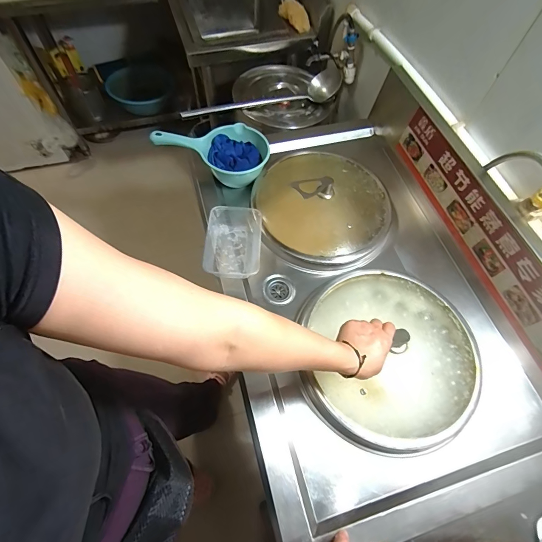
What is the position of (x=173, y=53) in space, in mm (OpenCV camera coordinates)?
(-440, -986, 1454)

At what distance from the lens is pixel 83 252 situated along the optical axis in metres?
0.209

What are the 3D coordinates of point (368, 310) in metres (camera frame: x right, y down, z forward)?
(0.203, 0.082, 0.672)

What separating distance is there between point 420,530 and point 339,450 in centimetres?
15.2

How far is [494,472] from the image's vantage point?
20.37 inches

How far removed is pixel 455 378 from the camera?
1.878 ft

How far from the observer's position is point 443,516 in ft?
1.584

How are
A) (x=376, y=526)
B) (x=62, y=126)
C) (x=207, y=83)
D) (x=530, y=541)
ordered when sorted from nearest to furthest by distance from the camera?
(x=376, y=526) → (x=530, y=541) → (x=207, y=83) → (x=62, y=126)

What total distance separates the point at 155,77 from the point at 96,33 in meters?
0.421

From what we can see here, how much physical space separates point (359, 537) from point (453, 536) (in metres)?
0.219

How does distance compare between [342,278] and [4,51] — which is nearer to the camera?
[342,278]

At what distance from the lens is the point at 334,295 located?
0.693m

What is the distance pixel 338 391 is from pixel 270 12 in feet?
4.998

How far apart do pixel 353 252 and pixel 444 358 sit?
0.866ft

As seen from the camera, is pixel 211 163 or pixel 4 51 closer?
pixel 211 163

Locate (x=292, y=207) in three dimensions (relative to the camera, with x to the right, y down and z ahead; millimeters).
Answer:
(49, -143, 727)

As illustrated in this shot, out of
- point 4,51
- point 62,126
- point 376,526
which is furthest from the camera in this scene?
point 62,126

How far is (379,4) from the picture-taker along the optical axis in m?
0.866

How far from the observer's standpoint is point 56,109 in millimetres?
1518

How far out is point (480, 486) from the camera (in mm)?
504

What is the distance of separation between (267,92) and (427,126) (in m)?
0.545

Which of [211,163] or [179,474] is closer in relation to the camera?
[179,474]

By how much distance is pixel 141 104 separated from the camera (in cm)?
159.6
